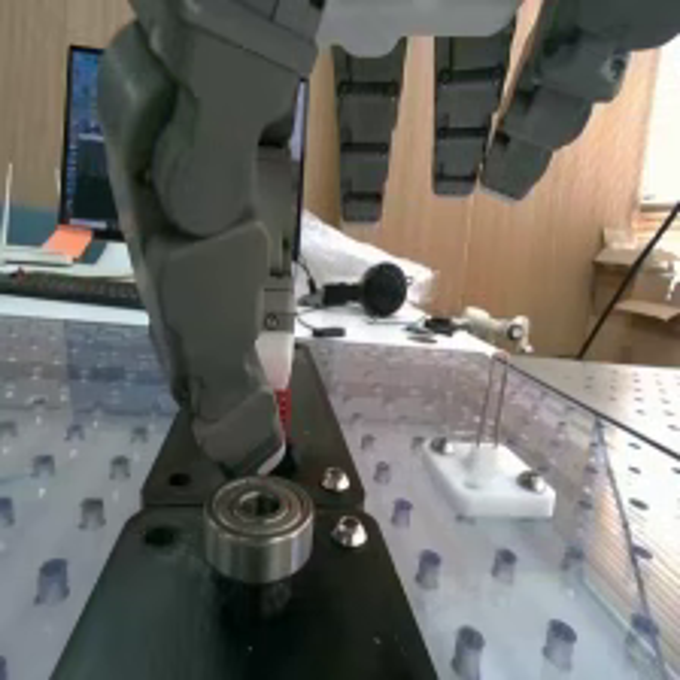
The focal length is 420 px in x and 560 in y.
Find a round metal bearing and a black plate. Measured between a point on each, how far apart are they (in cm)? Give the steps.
Round metal bearing: at (262, 532), depth ≈ 8.3 cm
Black plate: at (341, 608), depth ≈ 9.1 cm
Difference in the image plane ≈ 2.2 cm
Depth difference = 9.1 - 8.3 = 0.8 cm
Total distance = √(difference in the image plane² + depth difference²) = √(2.2² + 0.8²) = 2.3 cm
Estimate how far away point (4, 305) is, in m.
0.668
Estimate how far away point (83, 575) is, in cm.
10.4
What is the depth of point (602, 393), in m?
0.329
